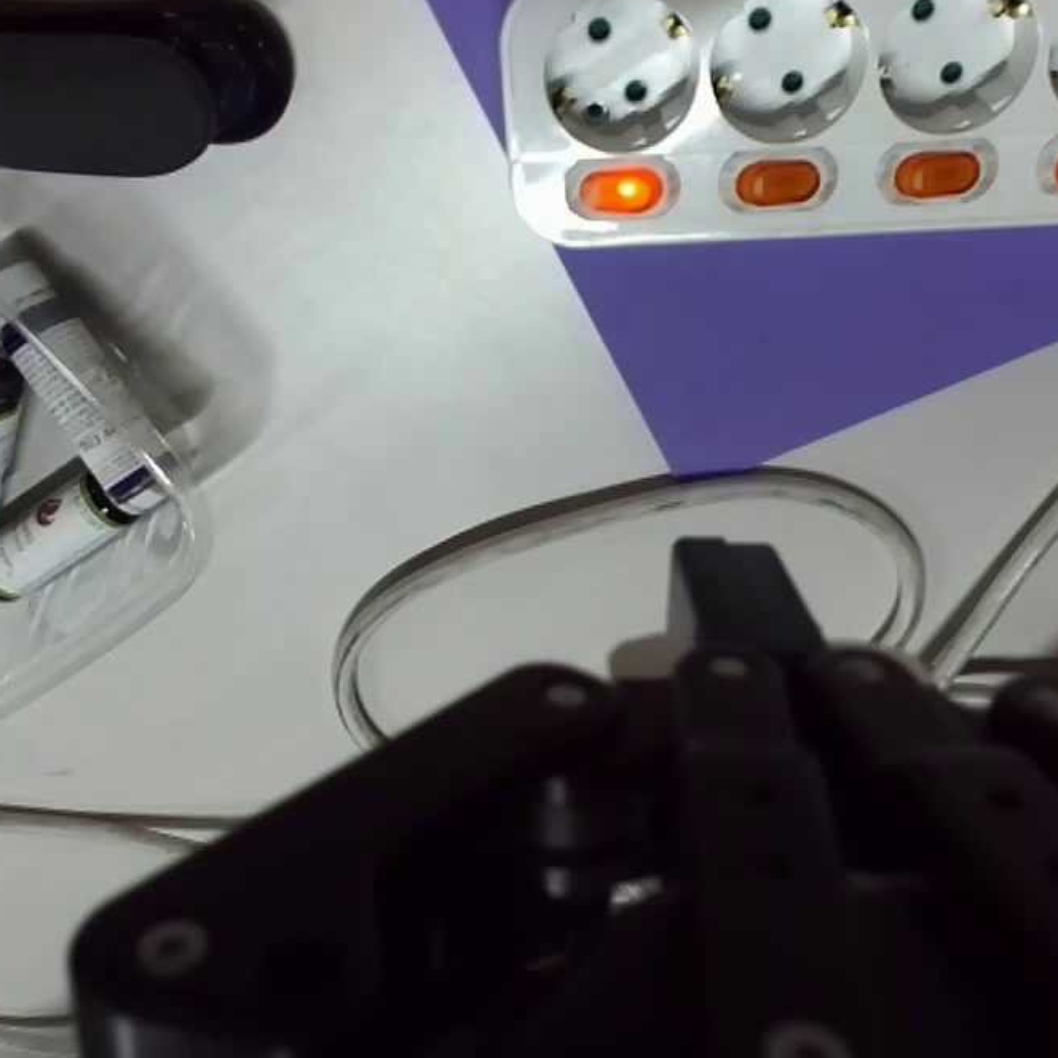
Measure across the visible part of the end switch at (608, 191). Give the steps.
Physical size ≈ 2.4 cm
Edges: (576, 191), (664, 191)
Size in the image = 664 - 576 = 88 px
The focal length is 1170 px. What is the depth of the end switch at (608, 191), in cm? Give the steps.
Distance from the camera = focal length · physical size / size in the image = 1170 · 2.4 / 88 = 31.9 cm
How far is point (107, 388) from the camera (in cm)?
35.9
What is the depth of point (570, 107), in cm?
31.5
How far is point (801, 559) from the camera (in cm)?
42.2
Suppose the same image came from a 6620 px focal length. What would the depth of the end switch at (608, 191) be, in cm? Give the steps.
Distance from the camera = focal length · physical size / size in the image = 6620 · 2.4 / 88 = 180.5 cm
